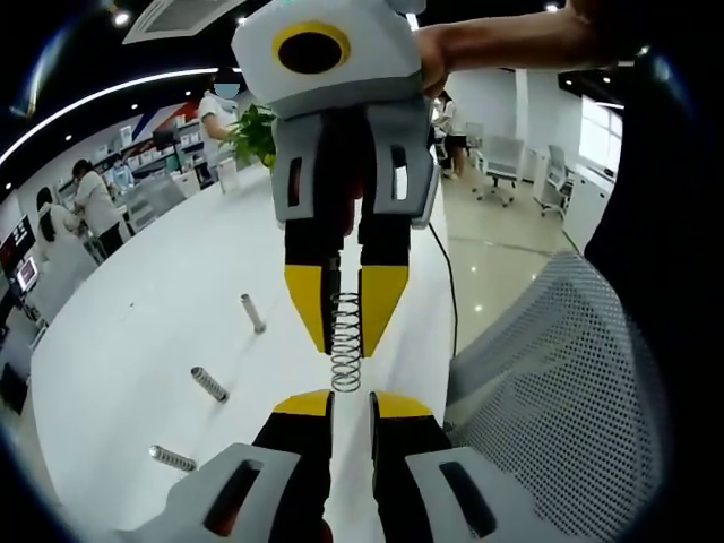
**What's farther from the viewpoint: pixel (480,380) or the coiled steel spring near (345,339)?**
pixel (480,380)

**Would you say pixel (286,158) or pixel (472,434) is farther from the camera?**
pixel (472,434)

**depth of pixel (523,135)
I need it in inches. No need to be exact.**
112 inches

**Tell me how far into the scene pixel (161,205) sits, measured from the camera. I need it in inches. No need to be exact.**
69 inches

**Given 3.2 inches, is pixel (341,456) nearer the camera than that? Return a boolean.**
false

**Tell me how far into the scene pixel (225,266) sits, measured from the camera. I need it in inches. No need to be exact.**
16 inches

